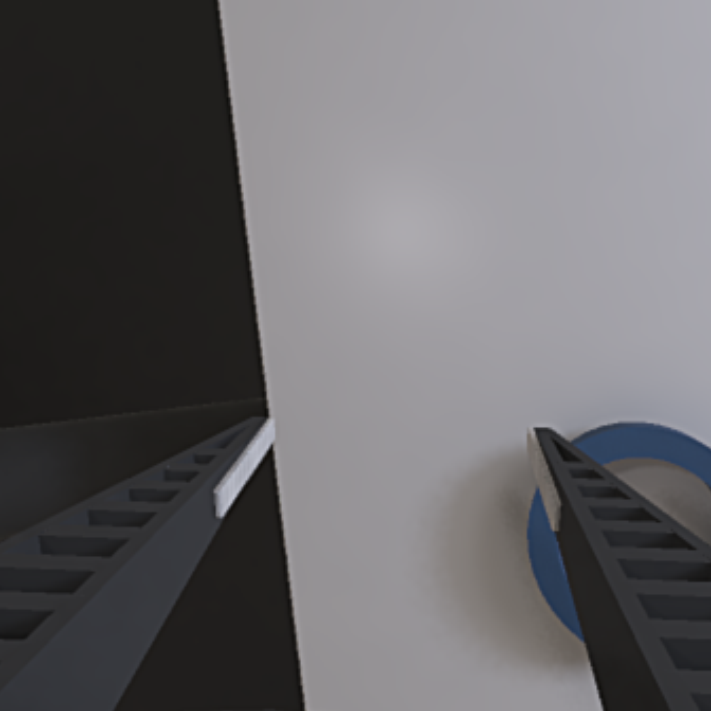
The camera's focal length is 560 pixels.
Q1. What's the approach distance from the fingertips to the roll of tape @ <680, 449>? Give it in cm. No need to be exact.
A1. 8 centimeters.

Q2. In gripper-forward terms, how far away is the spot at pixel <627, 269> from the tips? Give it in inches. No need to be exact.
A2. 5 inches.

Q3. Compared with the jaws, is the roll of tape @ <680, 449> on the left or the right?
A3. Right.

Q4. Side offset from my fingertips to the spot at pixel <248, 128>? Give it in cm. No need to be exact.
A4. Left 11 centimeters.

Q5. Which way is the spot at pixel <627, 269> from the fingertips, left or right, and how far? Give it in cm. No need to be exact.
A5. Right 10 centimeters.

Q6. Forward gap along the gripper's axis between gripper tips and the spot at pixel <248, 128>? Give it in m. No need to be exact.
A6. 0.21 meters.

